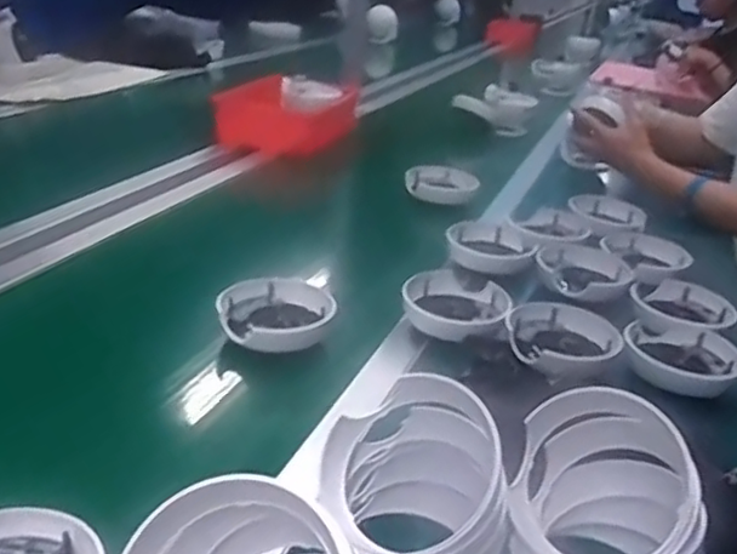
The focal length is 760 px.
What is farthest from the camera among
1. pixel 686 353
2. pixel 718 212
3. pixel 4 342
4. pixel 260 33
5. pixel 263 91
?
pixel 260 33

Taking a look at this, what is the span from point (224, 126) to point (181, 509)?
1.071 m

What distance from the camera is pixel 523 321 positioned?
813 millimetres

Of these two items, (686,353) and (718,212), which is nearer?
(686,353)

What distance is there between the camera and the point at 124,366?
1.263 meters

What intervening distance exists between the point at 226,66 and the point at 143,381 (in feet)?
3.731

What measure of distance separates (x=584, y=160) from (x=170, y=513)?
125.1 centimetres

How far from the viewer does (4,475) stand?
1134mm

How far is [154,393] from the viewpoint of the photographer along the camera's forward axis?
1.306m

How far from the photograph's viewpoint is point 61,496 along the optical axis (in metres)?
1.184

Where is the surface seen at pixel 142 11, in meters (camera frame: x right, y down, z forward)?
(-0.613, -0.721, 2.069)

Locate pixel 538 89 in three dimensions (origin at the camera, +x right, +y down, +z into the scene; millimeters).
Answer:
(515, -568, 2265)

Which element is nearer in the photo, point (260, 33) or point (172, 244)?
point (172, 244)

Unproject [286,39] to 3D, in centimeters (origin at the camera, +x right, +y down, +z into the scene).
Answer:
(-28.7, -83.7, 266.8)

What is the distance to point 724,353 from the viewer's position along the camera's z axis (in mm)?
783

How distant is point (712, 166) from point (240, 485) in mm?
1440

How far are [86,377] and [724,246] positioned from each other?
103.7cm

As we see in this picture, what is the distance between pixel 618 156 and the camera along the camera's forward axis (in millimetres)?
1376

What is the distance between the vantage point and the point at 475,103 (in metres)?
1.648

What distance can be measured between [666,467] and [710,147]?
1.235m

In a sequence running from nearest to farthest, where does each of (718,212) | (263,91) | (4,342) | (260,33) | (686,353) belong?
(686,353)
(4,342)
(718,212)
(263,91)
(260,33)

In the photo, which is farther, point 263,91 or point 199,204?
point 263,91

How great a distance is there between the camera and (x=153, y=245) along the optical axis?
1282mm
